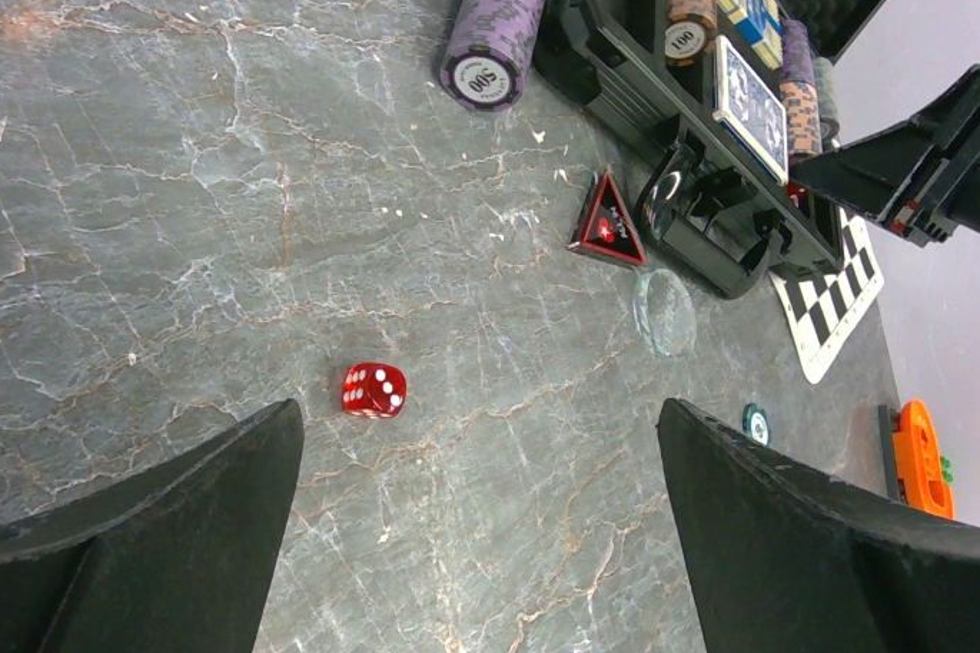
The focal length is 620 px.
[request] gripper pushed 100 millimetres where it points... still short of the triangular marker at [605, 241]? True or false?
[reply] True
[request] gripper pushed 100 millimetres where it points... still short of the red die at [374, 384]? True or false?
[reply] False
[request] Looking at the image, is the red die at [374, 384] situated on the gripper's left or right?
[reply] Left
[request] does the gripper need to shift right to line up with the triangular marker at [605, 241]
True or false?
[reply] True
